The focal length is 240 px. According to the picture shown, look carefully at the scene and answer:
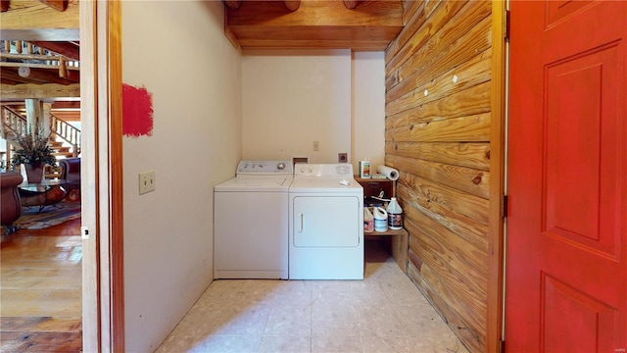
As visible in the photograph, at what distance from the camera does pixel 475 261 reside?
50.5 inches

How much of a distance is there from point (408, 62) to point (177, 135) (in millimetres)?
1981

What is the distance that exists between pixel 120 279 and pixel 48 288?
160 cm

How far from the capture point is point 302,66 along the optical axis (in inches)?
112

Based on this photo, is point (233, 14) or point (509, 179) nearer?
point (509, 179)

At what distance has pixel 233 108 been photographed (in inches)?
101

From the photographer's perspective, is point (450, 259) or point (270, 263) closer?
point (450, 259)

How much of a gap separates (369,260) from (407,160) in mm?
1101

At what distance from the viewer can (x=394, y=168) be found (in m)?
2.57

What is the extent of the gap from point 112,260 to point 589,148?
1.84 meters

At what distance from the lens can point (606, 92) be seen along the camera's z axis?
730 mm

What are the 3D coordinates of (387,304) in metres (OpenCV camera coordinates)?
(0.55, 0.95, 1.78)

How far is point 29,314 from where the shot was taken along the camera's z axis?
164cm

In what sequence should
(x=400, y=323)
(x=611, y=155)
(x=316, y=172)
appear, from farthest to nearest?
(x=316, y=172) → (x=400, y=323) → (x=611, y=155)

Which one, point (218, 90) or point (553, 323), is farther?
point (218, 90)

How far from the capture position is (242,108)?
9.37ft

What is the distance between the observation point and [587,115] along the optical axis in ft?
2.57

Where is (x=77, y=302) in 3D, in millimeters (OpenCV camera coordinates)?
(-1731, 925, 1768)

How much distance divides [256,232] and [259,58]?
6.67 feet

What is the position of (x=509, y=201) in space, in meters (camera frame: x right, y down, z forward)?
(0.89, 0.11, 1.09)

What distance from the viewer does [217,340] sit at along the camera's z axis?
4.73 feet

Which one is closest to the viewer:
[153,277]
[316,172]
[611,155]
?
[611,155]

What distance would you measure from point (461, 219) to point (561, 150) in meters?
0.63
